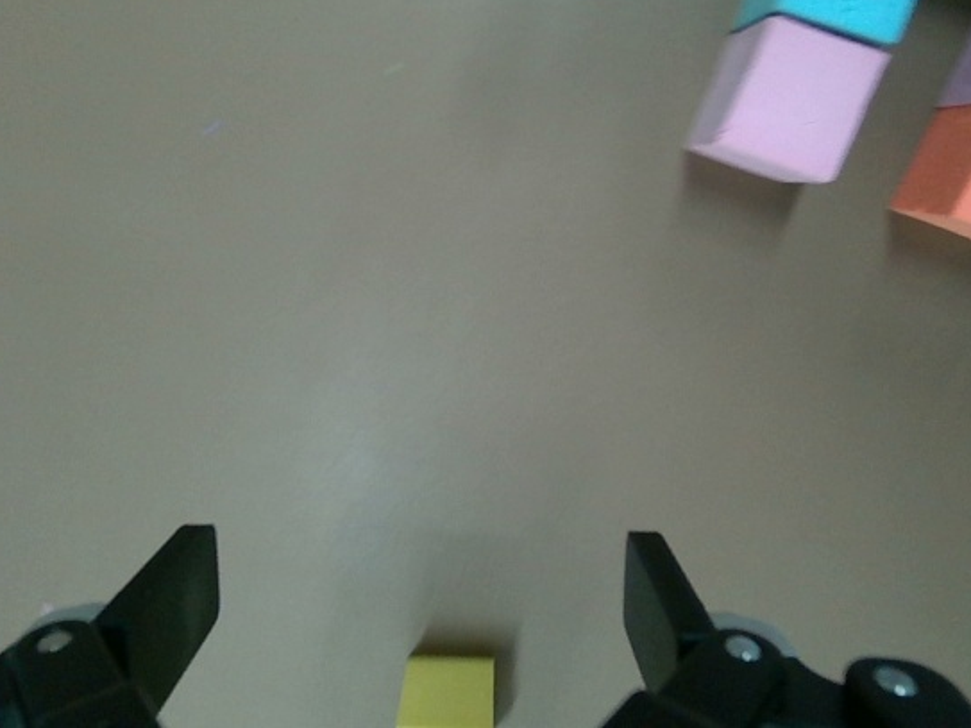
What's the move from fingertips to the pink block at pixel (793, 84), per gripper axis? Move the gripper 6.5 inches right, 6.0 inches up and 6.9 inches forward.
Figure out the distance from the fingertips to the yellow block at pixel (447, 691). That's about 13.3 inches.
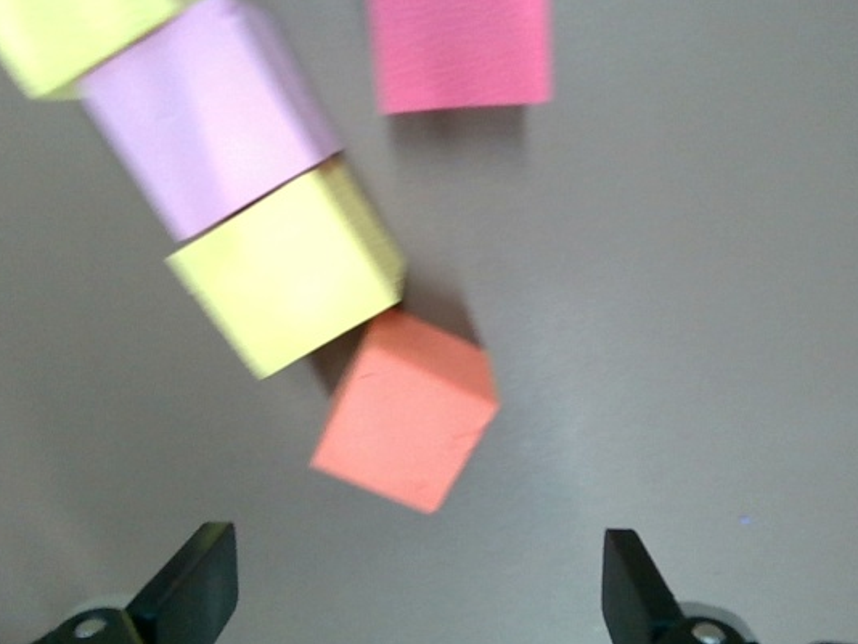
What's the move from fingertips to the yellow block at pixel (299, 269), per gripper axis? Move the gripper 2.0 inches left, 3.0 inches up and 3.2 inches forward.
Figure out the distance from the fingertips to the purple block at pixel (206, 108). That's about 6.5 inches.
